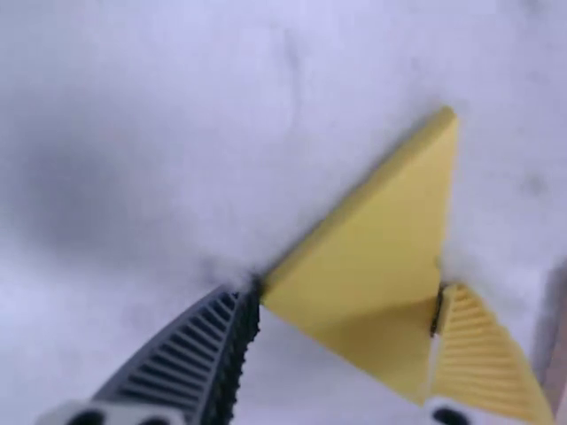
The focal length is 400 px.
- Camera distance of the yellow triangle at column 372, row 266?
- 11.6 centimeters or so.
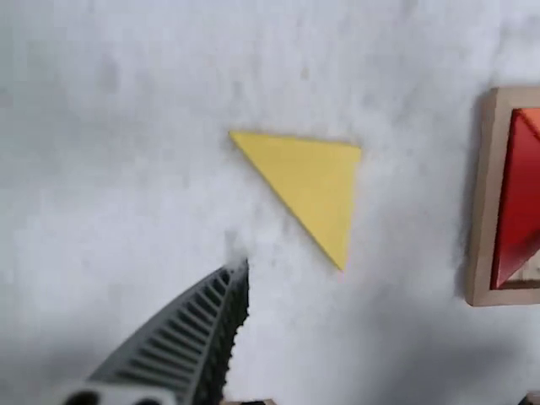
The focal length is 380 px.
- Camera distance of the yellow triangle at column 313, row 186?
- 19.5 centimeters or so.
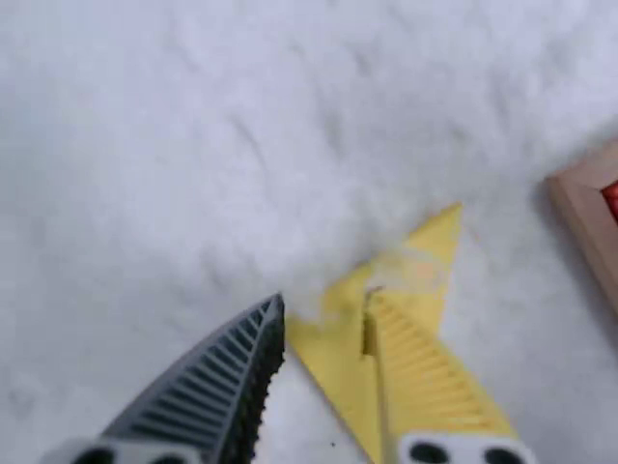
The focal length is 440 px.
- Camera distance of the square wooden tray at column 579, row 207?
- 11.9 centimeters or so.
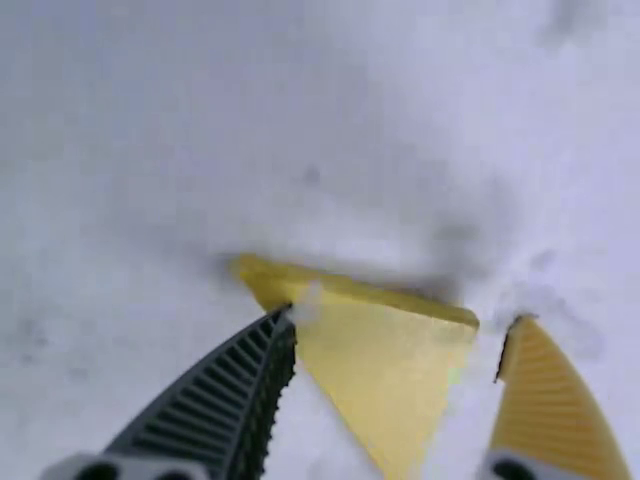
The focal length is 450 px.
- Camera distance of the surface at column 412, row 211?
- 12.3 centimeters or so.
